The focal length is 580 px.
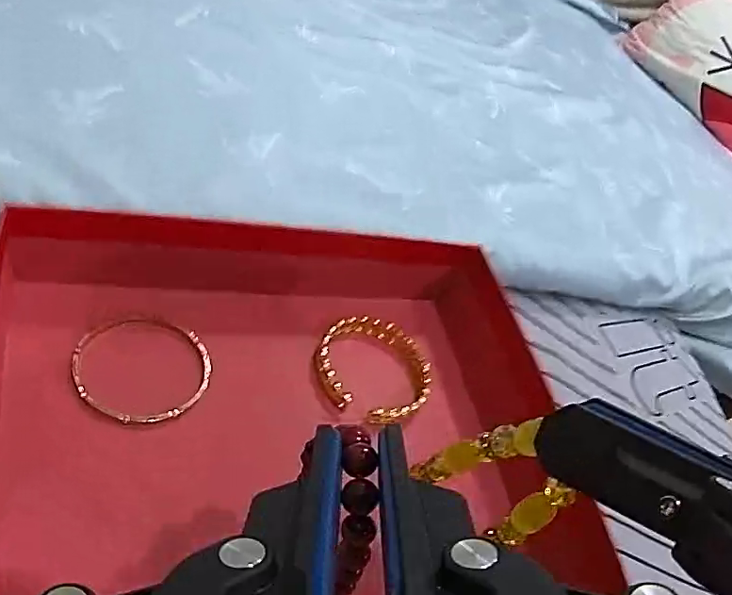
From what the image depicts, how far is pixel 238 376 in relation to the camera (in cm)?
25.8

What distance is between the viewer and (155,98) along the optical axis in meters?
0.303

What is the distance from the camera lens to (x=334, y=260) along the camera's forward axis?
0.285m

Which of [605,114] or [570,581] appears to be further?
[605,114]

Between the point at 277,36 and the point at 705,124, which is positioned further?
the point at 705,124

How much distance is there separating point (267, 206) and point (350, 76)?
0.168m

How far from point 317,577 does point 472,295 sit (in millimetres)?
247

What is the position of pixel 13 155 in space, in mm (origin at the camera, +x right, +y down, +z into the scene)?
(-168, -68, 234)

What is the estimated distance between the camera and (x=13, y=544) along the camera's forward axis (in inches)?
6.70

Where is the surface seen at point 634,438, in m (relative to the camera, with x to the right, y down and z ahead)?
(0.061, 0.032, 0.119)

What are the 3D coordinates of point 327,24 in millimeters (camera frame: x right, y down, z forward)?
(-32, -226, 444)

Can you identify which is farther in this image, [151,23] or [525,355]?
[151,23]

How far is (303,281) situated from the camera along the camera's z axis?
29.2cm

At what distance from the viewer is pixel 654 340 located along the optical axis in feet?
1.373

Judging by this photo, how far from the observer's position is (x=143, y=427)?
224 mm

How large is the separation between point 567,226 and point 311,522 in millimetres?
359

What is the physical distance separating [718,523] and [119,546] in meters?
0.195

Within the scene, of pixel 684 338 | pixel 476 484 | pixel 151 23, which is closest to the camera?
pixel 476 484

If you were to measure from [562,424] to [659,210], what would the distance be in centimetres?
45.1

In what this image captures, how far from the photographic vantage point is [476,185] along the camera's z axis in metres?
0.377

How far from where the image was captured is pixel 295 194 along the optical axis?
302mm

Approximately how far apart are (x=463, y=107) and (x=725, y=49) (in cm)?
74.2

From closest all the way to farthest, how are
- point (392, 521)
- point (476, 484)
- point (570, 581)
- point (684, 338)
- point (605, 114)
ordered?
point (392, 521) → point (570, 581) → point (476, 484) → point (684, 338) → point (605, 114)
